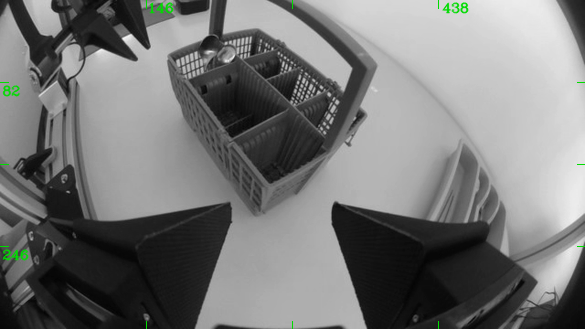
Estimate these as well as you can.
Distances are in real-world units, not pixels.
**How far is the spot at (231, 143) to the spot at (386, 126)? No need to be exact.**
around 14 in

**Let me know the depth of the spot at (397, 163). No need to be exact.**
around 14 in

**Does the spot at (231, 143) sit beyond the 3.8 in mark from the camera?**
yes

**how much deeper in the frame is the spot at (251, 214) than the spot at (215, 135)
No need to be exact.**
around 2 in

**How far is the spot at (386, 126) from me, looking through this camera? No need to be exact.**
around 16 in

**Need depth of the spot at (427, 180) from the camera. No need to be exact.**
around 14 in

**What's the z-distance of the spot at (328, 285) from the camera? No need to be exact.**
around 9 in

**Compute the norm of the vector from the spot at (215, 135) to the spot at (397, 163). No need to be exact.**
around 13 in

